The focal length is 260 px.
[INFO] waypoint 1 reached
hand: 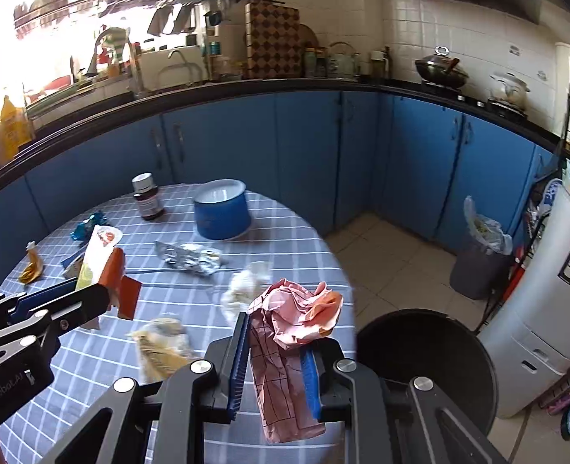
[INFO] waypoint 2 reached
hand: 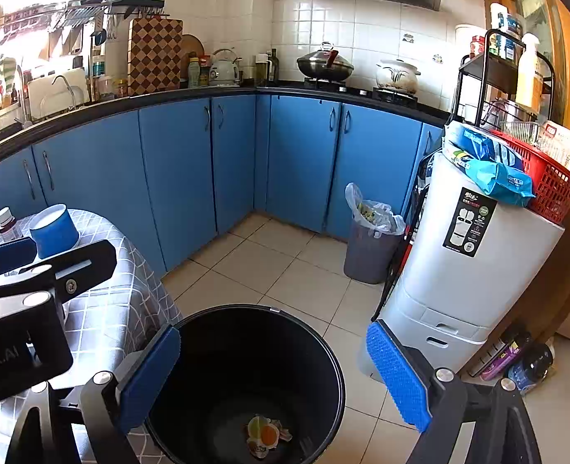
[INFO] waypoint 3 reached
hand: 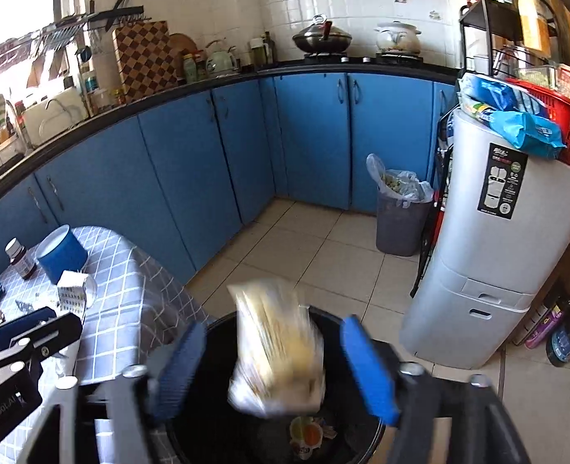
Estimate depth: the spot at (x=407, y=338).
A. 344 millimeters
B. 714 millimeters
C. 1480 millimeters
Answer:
B
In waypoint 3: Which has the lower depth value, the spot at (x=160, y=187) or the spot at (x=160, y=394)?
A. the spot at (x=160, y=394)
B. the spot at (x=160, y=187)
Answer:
A
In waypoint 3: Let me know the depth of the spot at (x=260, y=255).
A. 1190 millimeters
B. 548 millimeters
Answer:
A
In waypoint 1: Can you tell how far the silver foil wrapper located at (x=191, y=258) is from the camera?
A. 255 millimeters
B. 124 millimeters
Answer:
A
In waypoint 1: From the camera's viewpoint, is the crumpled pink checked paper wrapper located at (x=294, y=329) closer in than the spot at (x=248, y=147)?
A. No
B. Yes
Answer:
B
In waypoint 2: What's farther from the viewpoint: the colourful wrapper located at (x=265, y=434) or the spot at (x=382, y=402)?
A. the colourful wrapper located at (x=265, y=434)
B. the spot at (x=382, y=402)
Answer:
B
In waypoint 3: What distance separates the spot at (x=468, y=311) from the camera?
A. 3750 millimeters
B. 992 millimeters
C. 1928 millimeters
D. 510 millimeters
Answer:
D
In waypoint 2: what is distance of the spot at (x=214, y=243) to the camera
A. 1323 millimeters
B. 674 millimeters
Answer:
A
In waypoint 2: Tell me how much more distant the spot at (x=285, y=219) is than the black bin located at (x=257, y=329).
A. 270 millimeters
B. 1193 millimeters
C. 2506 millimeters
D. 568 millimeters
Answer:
B
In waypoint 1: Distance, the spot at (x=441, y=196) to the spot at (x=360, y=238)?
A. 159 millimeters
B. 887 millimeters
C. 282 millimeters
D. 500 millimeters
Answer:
D
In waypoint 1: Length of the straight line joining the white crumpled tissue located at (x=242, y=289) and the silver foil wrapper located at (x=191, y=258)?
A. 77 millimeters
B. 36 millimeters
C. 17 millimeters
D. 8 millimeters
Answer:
A
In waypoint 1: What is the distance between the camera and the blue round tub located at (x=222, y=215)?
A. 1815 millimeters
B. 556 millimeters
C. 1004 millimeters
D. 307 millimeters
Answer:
D
